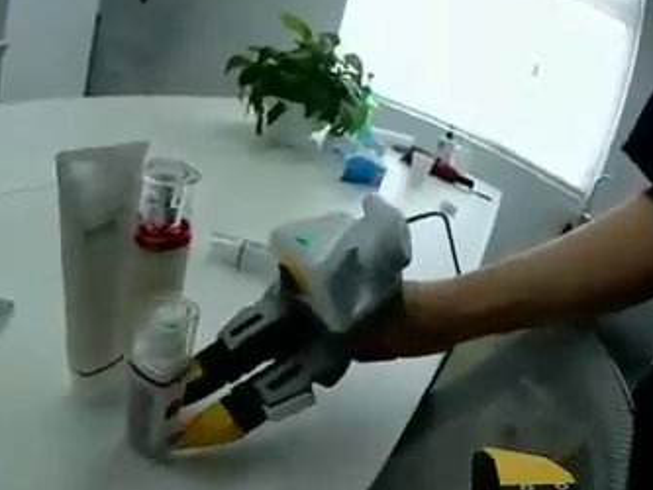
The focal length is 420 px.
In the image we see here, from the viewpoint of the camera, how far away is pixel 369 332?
268 mm

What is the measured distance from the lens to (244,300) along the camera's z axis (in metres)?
0.429

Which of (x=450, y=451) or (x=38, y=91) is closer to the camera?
(x=450, y=451)

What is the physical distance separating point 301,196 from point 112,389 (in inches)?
22.07

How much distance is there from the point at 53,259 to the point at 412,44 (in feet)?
8.055

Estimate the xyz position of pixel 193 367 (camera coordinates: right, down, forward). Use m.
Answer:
(-0.091, 0.086, 0.269)

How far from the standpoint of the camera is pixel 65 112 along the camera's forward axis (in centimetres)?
86.6

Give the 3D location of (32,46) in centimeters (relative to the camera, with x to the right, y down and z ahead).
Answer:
(-192.8, -146.0, 210.6)

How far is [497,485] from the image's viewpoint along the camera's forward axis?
0.089 m

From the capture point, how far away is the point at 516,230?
7.466 feet

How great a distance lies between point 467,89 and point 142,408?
2.481m

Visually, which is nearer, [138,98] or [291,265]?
[291,265]

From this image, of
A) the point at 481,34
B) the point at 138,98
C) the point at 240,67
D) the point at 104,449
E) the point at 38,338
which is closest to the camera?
the point at 104,449

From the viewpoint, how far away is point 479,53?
2158mm

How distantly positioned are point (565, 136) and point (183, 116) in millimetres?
2067

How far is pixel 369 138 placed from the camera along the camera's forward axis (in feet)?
4.748

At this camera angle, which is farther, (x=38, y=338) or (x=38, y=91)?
(x=38, y=91)

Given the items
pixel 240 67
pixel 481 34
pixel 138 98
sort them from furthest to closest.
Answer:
pixel 481 34 → pixel 138 98 → pixel 240 67

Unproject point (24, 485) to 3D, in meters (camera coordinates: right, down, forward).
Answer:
(-0.175, 0.149, 0.171)

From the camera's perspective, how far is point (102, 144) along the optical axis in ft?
2.388

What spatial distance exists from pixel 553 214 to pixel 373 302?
232.9 cm

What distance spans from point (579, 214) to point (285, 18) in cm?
189.4

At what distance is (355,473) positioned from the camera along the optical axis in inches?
11.19
